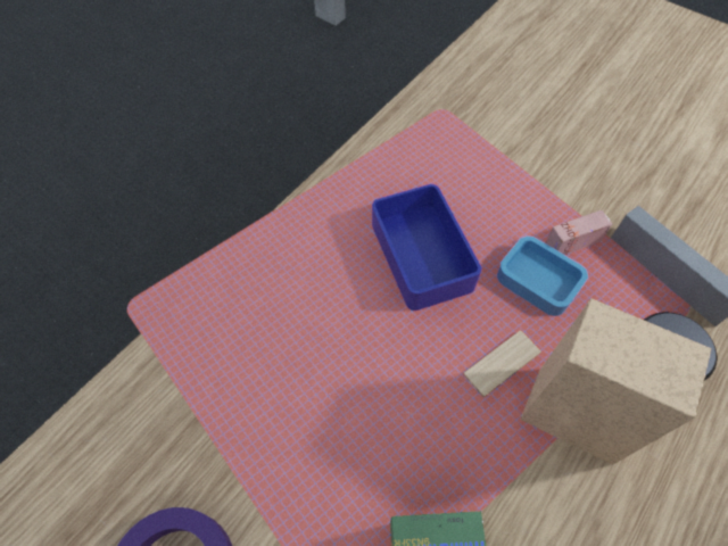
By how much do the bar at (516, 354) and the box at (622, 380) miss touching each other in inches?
0.5 inches
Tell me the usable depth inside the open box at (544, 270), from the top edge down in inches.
0.7 inches
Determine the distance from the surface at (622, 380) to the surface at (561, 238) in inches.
10.2 inches
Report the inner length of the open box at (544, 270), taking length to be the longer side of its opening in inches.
3.1 inches
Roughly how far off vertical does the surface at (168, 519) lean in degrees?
90 degrees
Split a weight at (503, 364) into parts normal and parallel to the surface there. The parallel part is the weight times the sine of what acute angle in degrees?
0 degrees
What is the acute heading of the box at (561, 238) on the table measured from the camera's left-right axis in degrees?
21 degrees
